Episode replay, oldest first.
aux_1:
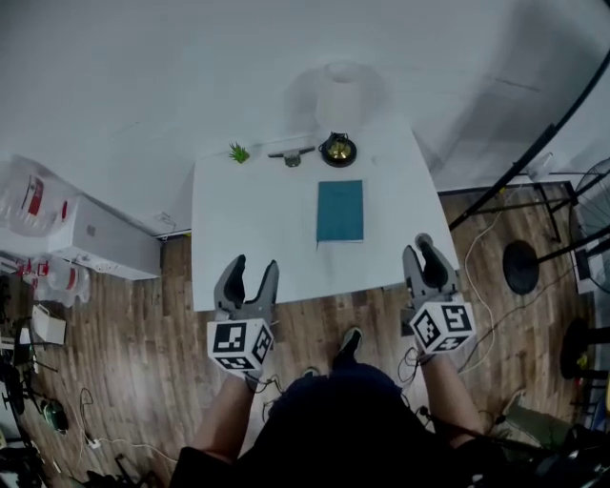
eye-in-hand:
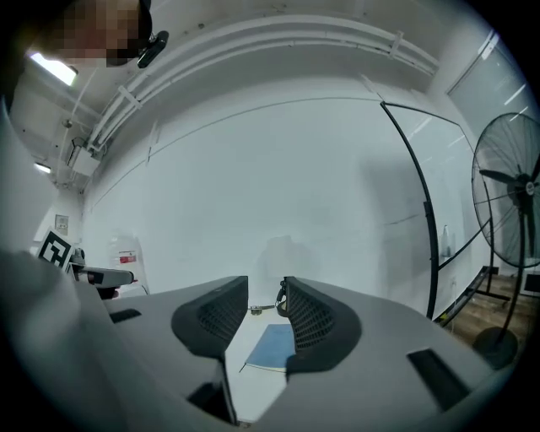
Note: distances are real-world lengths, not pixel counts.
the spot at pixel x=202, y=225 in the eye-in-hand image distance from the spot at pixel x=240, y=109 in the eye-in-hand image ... 107.2cm
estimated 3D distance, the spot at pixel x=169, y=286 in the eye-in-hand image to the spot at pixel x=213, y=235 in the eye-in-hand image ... 61.8cm
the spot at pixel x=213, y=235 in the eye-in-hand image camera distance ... 79.1cm
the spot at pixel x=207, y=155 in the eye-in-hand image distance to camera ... 91.8cm
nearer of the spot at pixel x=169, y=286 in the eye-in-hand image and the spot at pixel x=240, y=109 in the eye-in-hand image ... The spot at pixel x=169, y=286 in the eye-in-hand image
